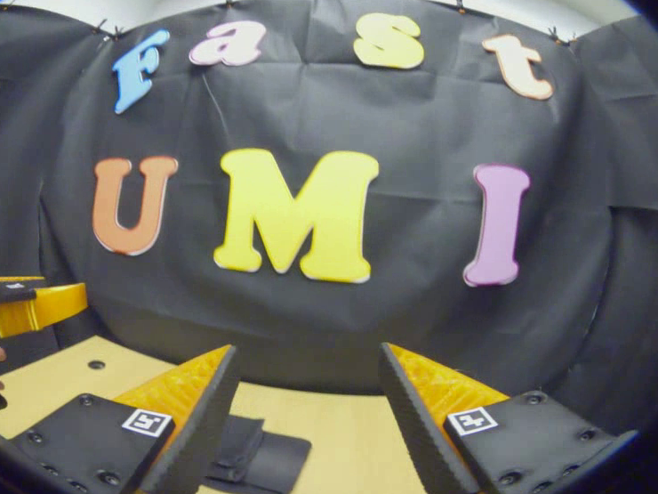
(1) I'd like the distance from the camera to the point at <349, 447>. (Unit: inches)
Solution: Roughly 16.9 in
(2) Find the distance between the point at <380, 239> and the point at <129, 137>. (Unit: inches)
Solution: Roughly 28.6 in
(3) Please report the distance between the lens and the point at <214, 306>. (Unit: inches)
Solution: Roughly 23.5 in
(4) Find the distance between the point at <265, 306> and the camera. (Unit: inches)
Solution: Roughly 23.0 in
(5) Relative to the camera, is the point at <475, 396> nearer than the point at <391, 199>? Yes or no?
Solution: Yes
